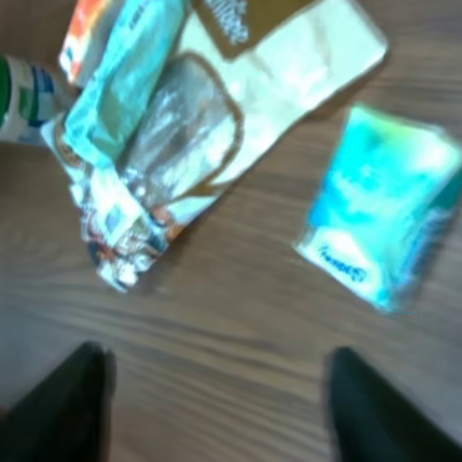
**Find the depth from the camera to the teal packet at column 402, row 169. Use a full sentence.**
The teal packet at column 402, row 169 lies at roughly 7.3 inches from the camera.

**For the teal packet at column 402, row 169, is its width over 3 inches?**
nope

